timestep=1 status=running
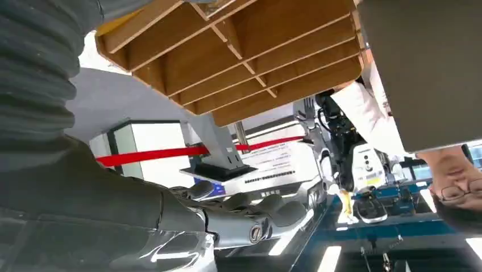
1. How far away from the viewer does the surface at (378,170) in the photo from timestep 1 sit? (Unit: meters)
I'd say 1.92 metres.
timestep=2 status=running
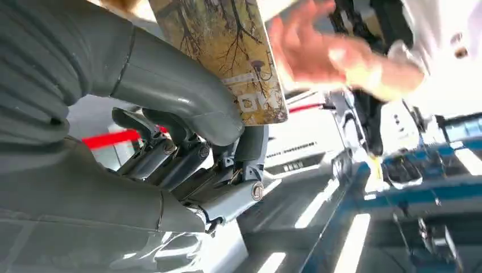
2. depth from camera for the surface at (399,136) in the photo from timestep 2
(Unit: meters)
It's about 1.73 metres away.
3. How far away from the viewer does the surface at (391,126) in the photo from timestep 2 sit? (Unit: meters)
About 1.73 metres from the camera.
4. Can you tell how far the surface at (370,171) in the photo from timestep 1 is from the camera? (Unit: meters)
Around 1.92 metres.
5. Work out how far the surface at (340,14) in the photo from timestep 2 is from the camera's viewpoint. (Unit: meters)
Its depth is about 1.86 metres.
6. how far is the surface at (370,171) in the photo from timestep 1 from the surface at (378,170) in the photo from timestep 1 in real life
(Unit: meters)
0.06 metres
